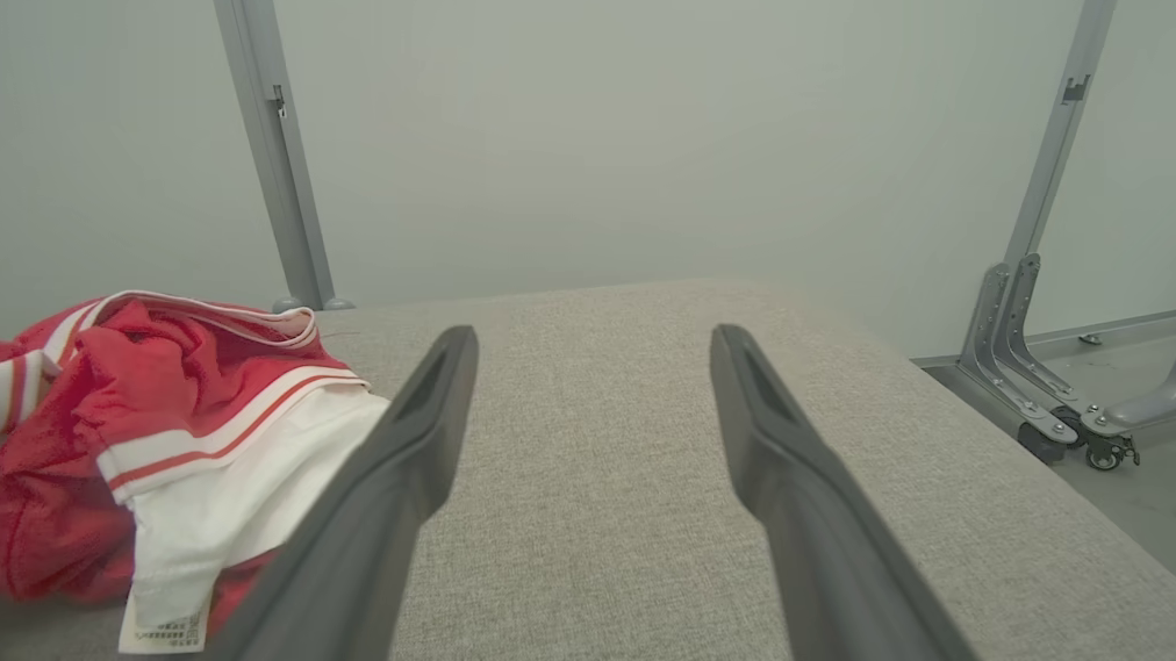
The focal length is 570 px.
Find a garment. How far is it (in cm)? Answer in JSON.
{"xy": [94, 430], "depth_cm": 18.2}
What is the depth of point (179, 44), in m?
0.591
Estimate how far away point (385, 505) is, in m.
0.069
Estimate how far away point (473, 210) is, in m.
0.700
